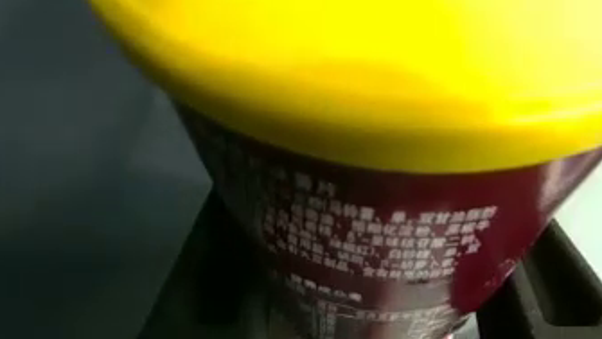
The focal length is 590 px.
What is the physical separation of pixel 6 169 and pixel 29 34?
81 millimetres

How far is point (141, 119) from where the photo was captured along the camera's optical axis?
28.7 cm

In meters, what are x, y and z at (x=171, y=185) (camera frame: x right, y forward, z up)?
(-0.059, 0.271, -0.008)

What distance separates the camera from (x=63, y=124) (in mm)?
285

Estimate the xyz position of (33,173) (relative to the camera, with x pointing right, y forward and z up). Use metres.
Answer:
(-0.121, 0.272, -0.002)

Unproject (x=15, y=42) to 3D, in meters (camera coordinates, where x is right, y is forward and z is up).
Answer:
(-0.147, 0.309, 0.065)

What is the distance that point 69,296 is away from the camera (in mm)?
246

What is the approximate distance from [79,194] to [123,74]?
2.67 inches

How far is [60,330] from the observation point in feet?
0.787

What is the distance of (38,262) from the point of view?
25.2cm

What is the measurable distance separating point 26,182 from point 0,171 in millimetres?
13

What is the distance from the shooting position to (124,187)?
26.9 cm

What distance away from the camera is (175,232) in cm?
26.1

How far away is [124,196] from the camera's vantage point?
0.268m

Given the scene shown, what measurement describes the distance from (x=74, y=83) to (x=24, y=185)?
0.059m

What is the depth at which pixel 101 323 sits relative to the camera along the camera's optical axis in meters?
0.242
